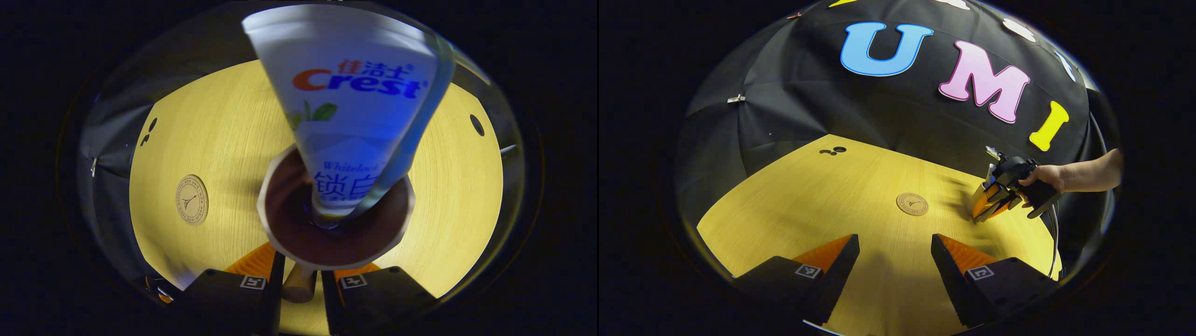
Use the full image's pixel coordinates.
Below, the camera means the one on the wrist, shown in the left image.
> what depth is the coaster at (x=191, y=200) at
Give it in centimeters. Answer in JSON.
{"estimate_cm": 20.0}
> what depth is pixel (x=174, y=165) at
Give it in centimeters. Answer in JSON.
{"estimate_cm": 22.3}
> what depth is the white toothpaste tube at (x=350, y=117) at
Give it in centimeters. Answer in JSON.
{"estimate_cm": 3.4}
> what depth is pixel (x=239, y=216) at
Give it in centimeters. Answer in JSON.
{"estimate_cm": 18.1}
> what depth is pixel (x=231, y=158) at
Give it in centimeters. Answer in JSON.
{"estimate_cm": 19.6}
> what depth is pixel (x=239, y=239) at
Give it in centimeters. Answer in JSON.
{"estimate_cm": 17.6}
